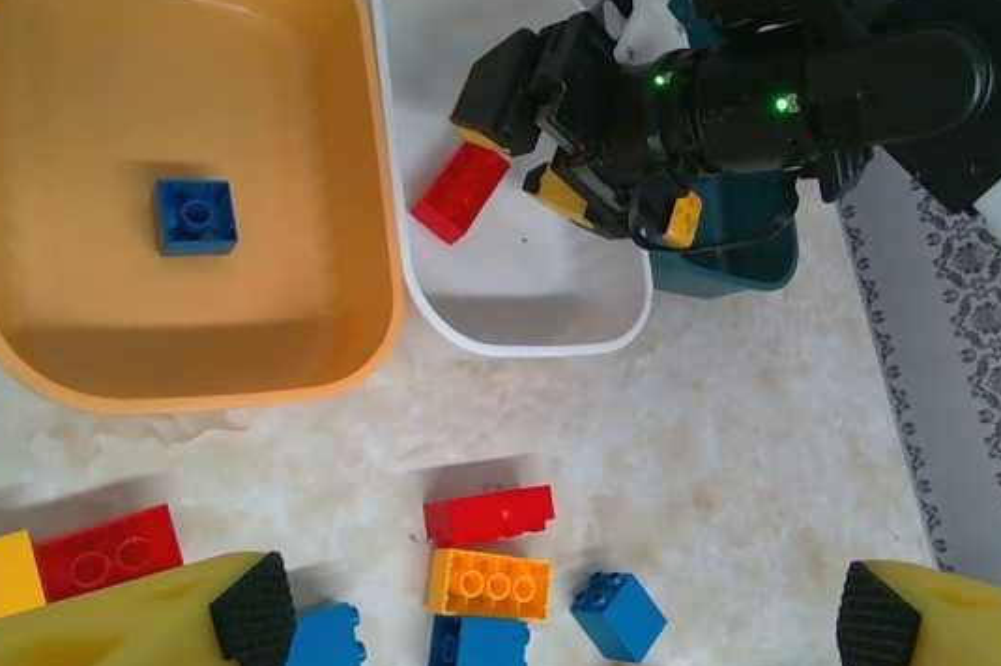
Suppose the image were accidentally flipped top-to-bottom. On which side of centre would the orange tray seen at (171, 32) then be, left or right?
Left.
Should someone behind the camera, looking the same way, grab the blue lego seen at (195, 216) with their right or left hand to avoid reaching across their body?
Left.
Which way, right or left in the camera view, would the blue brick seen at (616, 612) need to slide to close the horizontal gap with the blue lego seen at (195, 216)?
Left.
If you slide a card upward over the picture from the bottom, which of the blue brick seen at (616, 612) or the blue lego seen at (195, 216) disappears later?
The blue lego.
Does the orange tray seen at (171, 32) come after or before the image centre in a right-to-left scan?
After.
